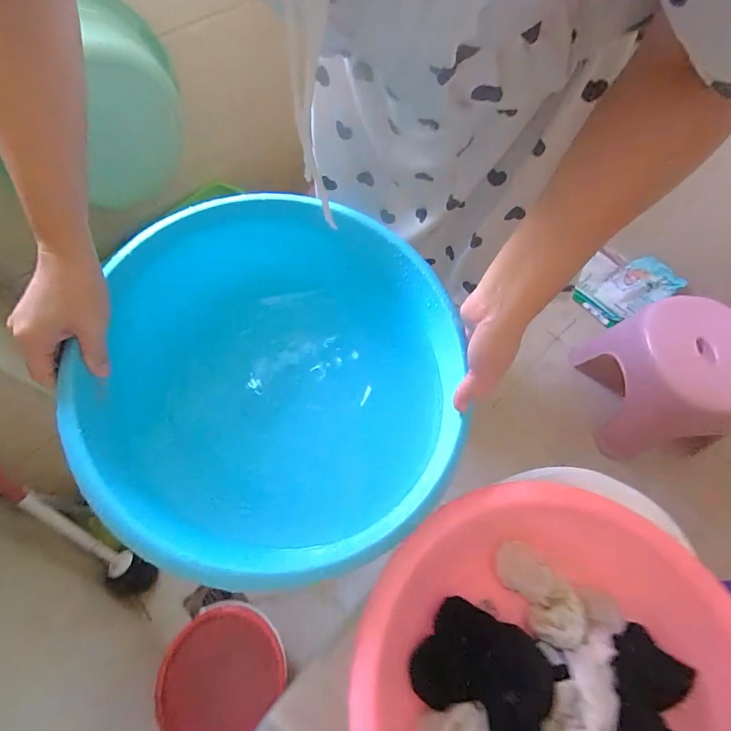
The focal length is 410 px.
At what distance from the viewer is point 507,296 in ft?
1.153

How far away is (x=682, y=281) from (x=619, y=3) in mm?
1224

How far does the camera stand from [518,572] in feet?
1.614

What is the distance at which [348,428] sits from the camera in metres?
0.486

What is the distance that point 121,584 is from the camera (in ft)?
2.848

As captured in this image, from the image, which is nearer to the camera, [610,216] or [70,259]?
[610,216]

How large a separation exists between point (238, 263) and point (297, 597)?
2.535 feet

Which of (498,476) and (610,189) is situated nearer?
(610,189)

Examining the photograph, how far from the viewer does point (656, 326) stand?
3.164 ft

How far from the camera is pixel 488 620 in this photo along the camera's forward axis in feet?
1.541

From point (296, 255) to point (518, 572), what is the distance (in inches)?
18.94

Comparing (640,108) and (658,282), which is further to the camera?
(658,282)

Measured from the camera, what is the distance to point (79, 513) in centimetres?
83.1

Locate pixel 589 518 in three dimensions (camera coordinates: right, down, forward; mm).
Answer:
(238, 162, 431)

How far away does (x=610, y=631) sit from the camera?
0.455 metres

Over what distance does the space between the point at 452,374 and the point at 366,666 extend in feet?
0.971

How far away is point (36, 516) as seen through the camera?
76.0 cm

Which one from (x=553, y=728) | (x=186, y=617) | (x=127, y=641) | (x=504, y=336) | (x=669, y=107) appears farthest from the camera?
(x=186, y=617)

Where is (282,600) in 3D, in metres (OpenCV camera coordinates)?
(-0.187, 0.532, 0.923)

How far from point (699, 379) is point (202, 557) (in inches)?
43.86

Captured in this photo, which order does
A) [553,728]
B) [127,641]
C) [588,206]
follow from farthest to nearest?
[127,641] → [553,728] → [588,206]

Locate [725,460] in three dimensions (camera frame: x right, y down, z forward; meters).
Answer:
(1.001, 0.264, 1.133)

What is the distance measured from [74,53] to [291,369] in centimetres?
34.5
